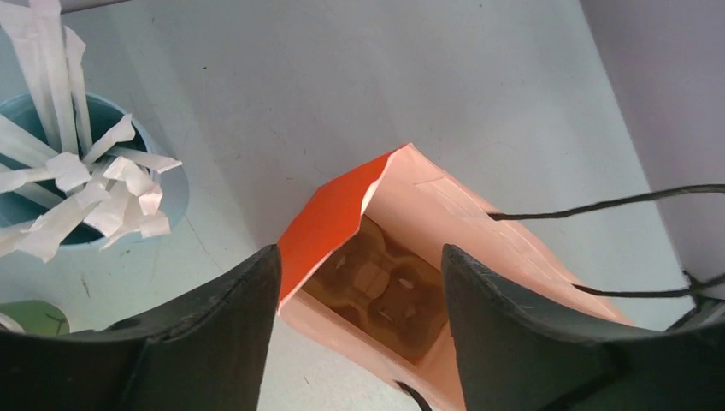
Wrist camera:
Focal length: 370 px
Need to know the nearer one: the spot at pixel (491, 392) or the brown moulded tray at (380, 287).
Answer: The spot at pixel (491, 392)
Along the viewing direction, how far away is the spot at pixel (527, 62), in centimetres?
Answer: Approximately 55.3 centimetres
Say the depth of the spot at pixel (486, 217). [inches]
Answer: Approximately 8.5 inches
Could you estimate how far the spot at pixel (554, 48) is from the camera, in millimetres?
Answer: Approximately 572 millimetres
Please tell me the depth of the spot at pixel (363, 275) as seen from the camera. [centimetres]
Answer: Approximately 43.9 centimetres
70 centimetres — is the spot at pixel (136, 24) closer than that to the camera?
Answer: Yep
